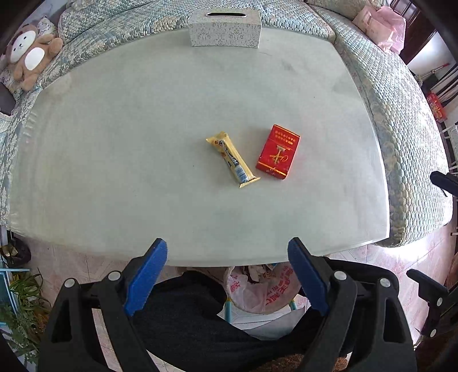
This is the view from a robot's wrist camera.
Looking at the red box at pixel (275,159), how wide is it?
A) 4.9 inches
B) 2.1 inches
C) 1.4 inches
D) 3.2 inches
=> B
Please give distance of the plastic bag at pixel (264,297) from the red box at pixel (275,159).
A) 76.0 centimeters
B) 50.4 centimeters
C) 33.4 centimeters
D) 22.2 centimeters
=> B
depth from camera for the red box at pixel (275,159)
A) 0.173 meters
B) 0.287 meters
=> B
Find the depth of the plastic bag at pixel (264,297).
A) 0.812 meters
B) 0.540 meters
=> B
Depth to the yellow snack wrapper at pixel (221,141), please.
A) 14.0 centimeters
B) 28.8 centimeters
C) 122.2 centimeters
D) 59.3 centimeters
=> B
